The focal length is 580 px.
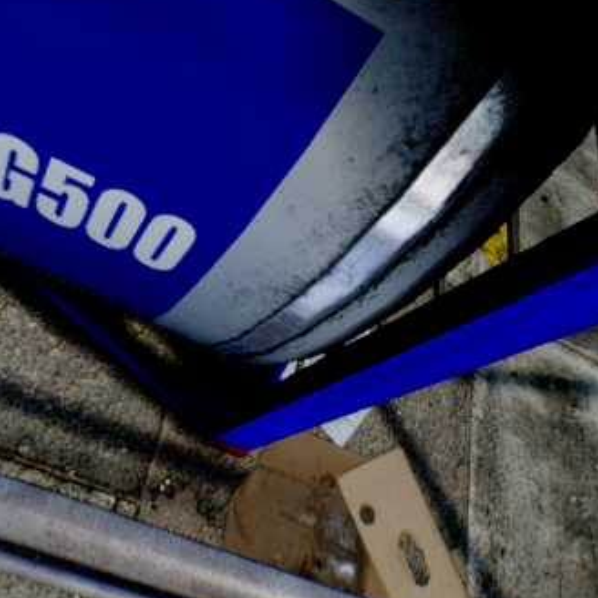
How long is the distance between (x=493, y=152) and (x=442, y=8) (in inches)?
13.6

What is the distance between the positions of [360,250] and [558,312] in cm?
50

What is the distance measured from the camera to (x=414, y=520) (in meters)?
3.62

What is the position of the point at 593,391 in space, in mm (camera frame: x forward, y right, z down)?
(4818, 2308, 680)

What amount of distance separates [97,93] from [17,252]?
3.07 feet

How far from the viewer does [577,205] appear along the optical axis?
5751 mm

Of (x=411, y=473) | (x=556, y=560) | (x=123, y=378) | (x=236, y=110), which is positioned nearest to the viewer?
(x=236, y=110)

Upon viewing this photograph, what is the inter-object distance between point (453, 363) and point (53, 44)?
1.36 meters

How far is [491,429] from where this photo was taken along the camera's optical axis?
4155 mm

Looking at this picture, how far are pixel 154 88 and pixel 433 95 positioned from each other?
601 millimetres

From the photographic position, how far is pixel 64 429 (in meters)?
2.85

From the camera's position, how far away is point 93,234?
64.9 inches

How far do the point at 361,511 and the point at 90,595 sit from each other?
1505 millimetres

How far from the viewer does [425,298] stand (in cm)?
429

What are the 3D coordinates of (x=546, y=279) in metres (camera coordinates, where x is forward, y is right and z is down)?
(1.37, 0.57, -0.05)

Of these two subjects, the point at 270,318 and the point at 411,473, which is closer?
the point at 270,318

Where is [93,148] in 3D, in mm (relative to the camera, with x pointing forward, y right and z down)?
(1342, -491, -363)

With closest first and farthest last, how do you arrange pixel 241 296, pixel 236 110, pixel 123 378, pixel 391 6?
1. pixel 391 6
2. pixel 236 110
3. pixel 241 296
4. pixel 123 378

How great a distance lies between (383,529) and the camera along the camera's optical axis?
138 inches

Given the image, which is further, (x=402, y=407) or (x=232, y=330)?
(x=402, y=407)

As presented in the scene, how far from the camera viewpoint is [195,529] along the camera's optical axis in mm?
3003

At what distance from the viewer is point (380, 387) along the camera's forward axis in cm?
206

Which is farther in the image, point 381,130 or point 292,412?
point 292,412
